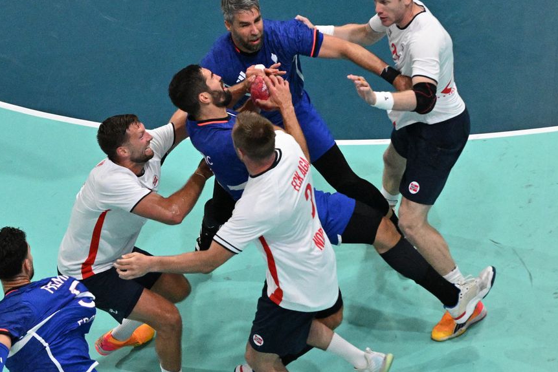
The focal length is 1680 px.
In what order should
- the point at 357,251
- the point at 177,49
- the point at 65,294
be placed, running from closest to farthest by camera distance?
the point at 65,294 < the point at 357,251 < the point at 177,49

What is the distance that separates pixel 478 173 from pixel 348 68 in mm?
1818

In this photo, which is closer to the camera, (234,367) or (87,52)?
(234,367)

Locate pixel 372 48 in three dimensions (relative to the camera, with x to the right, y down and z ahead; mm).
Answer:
(871, -1284, 15638)

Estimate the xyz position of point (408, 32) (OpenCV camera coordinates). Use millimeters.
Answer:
(875, -1034, 11322)

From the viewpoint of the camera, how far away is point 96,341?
1231 cm

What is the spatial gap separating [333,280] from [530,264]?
3339mm

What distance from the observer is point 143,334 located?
12.3 m

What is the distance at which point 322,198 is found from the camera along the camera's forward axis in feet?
35.8

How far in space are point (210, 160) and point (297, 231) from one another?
53.1 inches

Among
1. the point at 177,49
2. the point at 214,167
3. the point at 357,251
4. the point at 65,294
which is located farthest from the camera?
the point at 177,49

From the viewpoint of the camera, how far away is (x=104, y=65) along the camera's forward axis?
659 inches

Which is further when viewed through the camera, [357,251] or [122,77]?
[122,77]

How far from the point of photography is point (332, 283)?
9.85 meters

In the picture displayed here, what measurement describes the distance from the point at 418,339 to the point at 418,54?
2150 mm

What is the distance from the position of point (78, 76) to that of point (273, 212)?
26.8ft

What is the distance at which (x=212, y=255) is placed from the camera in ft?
30.5

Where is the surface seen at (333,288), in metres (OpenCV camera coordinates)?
(0.32, 0.60, 9.89)

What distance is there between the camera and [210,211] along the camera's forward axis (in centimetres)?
1268

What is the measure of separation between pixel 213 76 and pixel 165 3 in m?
5.82

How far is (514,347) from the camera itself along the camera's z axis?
11.5m

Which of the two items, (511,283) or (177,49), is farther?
(177,49)

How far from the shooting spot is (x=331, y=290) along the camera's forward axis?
9865 mm
